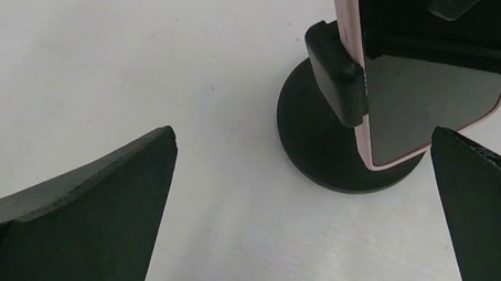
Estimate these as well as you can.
(1) Would shifting the gripper to the left, as the camera sees it, shrink its sideways misalignment with the phone?
Solution: No
(2) In the camera image, with column numbers increasing rightward, does the phone have a smaller or larger column number than the gripper?
Solution: Larger
